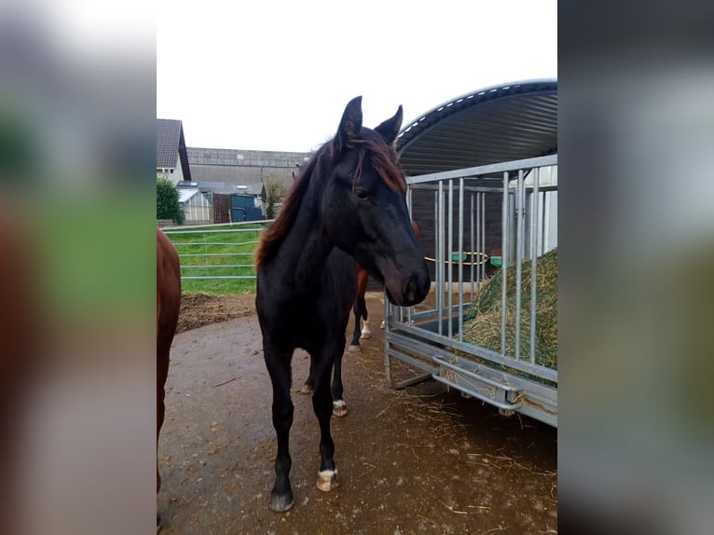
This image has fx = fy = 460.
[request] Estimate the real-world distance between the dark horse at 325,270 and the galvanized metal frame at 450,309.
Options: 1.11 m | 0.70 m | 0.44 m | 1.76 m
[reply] 0.70 m
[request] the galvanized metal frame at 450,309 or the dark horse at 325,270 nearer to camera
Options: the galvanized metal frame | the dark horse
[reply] the dark horse
